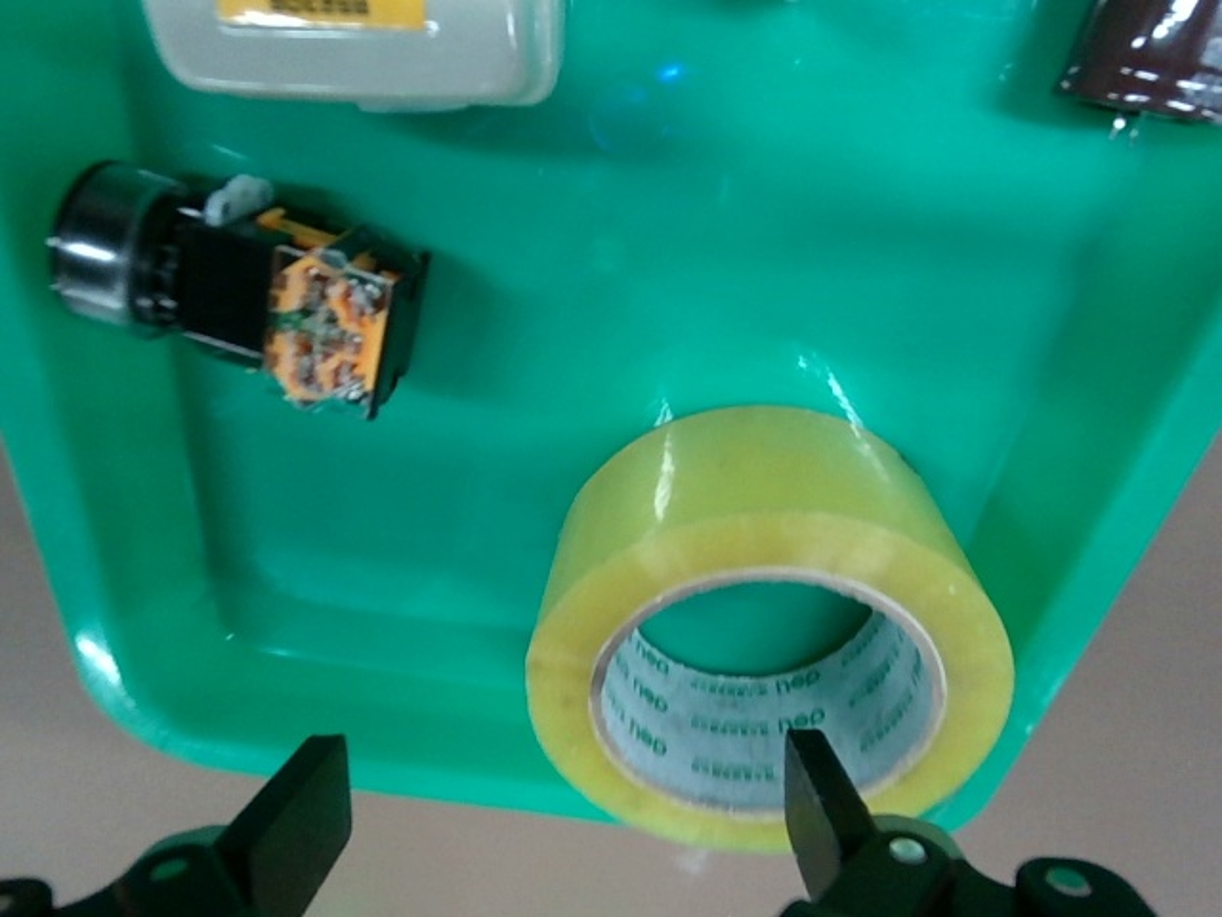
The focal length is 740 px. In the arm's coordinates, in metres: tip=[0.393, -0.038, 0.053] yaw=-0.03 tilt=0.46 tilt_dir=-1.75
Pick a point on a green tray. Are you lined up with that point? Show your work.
Green tray: pixel (837, 209)
Spot straight below the gripper: (576, 708)
Gap right in the image ≈ 0.056 m
Gap up in the image ≈ 0.103 m
Image right, in the arm's axes = (cos(yaw), sin(yaw)) = (cos(-0.03), sin(-0.03)) = (1.000, -0.030)
Image up, in the arm's axes = (-sin(yaw), cos(yaw)) = (0.030, 1.000)
Move = gap right × image right + gap up × image up = 0.056 × (1.000, -0.030) + 0.103 × (0.030, 1.000) = (0.059, 0.101) m
New position = tip + move = (0.393, -0.038) + (0.059, 0.101) = (0.452, 0.063) m
Length of the move = √(0.059² + 0.101²) = 0.117 m
Lined up (within 0.02 m)? 0.117 ≥ 0.02, so no
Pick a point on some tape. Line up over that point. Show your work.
Tape: pixel (736, 495)
Spot straight below the gripper: (576, 708)
Gap right in the image ≈ 0.034 m
Gap up in the image ≈ 0.053 m
Image right, in the arm's axes = (cos(yaw), sin(yaw)) = (cos(-0.03), sin(-0.03)) = (1.000, -0.030)
Image up, in the arm's axes = (-sin(yaw), cos(yaw)) = (0.030, 1.000)
Move = gap right × image right + gap up × image up = 0.034 × (1.000, -0.030) + 0.053 × (0.030, 1.000) = (0.036, 0.052) m
New position = tip + move = (0.393, -0.038) + (0.036, 0.052) = (0.429, 0.014) m
Length of the move = √(0.036² + 0.052²) = 0.063 m
Lined up already (within 0.02 m)? 0.063 ≥ 0.02, so no
